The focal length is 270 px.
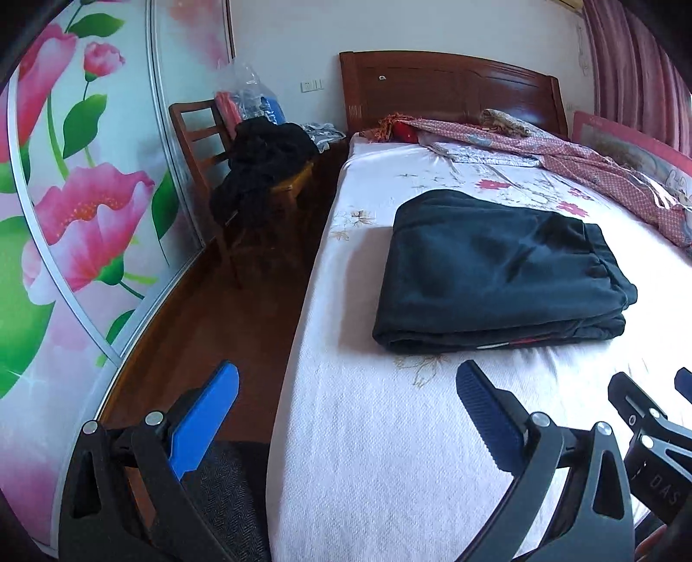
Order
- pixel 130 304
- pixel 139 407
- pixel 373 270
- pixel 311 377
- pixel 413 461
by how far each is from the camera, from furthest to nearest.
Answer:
pixel 130 304, pixel 139 407, pixel 373 270, pixel 311 377, pixel 413 461

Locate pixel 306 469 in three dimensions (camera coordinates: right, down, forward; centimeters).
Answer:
(-2.6, 12.3, 15.3)

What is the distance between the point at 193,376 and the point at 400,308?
91.5 cm

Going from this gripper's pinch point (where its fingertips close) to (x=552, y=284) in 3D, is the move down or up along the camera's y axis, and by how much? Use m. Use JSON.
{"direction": "up", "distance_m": 0.041}

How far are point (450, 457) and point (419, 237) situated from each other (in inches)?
8.57

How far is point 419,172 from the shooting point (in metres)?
0.69

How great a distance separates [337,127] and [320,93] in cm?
29.9

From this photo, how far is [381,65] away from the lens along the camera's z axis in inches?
51.40

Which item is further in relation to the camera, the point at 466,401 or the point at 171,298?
the point at 171,298

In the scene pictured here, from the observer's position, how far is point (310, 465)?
15.6cm

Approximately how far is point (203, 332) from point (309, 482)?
3.399 feet

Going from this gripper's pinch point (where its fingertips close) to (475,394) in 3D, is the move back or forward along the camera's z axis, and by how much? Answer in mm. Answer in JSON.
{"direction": "back", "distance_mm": 43}

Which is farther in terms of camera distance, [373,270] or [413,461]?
[373,270]

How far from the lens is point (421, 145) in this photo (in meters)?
1.11

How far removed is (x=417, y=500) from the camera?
0.419ft

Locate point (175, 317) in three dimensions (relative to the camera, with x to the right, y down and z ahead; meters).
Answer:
(-0.771, 0.121, 1.046)

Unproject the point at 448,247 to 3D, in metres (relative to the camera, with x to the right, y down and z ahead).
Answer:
(0.108, -0.045, 0.257)

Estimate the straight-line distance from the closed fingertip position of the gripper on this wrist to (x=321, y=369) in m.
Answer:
0.10

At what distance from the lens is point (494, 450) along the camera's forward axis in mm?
67

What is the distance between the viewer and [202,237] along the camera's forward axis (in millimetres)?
1315

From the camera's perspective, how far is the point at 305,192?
3.380 feet

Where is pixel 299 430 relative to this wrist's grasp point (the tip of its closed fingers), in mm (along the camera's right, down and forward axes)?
(-33, 69, 48)

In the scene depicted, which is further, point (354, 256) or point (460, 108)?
point (460, 108)

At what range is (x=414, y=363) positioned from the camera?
215 mm

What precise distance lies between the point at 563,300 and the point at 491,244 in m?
0.10

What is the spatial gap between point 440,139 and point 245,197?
93.8cm

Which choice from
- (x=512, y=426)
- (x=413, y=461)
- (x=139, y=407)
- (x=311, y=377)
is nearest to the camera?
(x=512, y=426)
